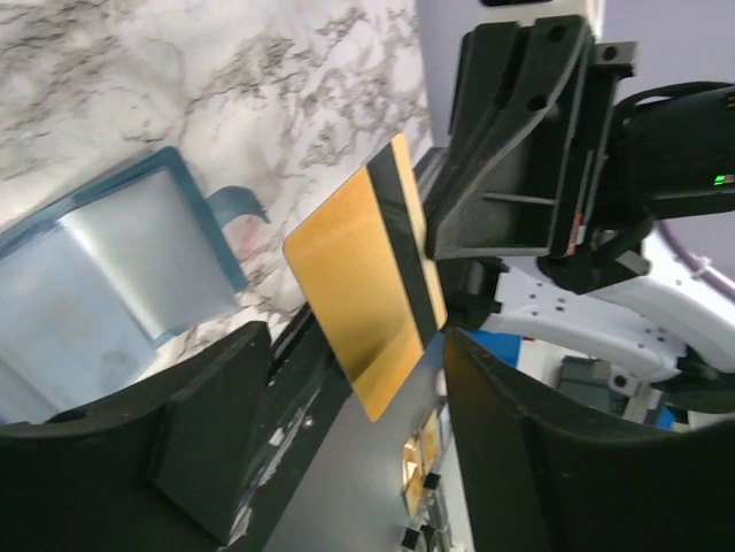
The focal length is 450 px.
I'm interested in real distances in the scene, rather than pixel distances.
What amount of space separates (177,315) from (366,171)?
0.640 feet

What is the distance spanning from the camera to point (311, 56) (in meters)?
0.398

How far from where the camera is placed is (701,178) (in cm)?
23.7

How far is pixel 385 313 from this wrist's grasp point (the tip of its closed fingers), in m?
0.014

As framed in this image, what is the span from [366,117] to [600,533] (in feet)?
1.673

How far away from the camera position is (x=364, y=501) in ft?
1.956

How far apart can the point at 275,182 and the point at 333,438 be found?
292mm

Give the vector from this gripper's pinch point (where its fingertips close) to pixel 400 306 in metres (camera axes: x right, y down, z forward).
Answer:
(0.016, -0.010, 0.004)

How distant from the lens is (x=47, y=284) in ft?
0.678

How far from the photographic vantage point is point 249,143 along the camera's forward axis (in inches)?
13.40

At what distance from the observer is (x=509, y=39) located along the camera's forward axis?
0.195 meters

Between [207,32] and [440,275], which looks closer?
[207,32]

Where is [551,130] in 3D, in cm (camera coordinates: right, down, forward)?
(8.0, -6.6, 19.6)

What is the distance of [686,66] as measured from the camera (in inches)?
20.77

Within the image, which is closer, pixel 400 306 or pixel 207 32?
pixel 400 306

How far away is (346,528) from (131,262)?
0.450m

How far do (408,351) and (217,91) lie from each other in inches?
9.53

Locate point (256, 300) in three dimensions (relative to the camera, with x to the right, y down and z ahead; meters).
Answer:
(-0.093, 0.016, 0.366)

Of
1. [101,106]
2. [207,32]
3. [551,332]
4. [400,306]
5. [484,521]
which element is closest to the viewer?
[484,521]

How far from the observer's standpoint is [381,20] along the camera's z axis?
509 mm

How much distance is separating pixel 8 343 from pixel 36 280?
29mm

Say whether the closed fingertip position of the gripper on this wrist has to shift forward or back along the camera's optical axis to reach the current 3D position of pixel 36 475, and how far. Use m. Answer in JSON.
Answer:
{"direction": "back", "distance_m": 0.111}

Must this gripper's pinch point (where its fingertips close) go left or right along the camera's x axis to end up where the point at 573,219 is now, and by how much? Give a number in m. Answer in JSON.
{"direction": "right", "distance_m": 0.098}

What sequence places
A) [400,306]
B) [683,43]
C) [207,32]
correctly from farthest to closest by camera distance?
[683,43] → [207,32] → [400,306]

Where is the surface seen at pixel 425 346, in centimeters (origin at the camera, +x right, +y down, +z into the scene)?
(1.5, 1.7, 12.0)

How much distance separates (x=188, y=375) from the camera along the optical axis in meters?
0.093

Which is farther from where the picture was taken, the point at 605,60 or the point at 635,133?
the point at 635,133
